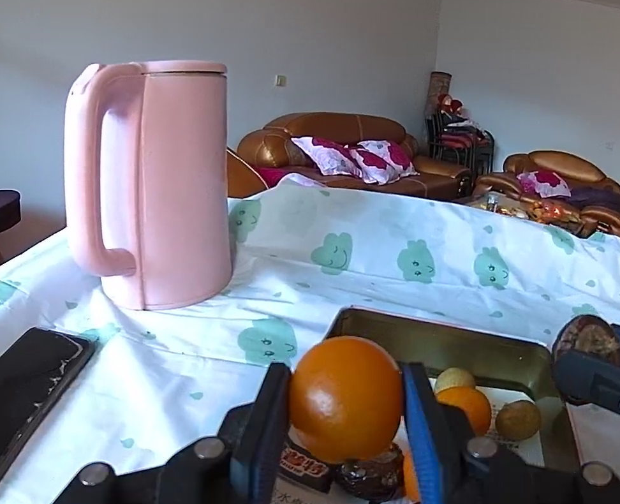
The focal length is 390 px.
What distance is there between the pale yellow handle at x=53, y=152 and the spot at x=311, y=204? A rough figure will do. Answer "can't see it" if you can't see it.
can't see it

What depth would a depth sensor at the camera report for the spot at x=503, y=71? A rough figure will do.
It's roughly 3.8 meters from the lens.

